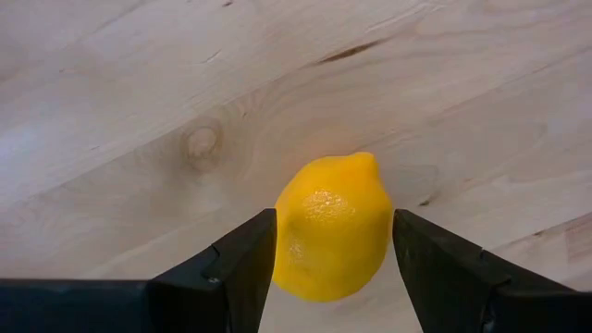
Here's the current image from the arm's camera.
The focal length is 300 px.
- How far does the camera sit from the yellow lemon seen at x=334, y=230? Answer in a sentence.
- The yellow lemon seen at x=334, y=230 appears at a camera distance of 11.1 cm.
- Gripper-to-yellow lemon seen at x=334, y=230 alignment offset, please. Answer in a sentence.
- Aiming the tool tip at the yellow lemon seen at x=334, y=230 without moving forward requires 0.3 cm right and 0.4 cm down.
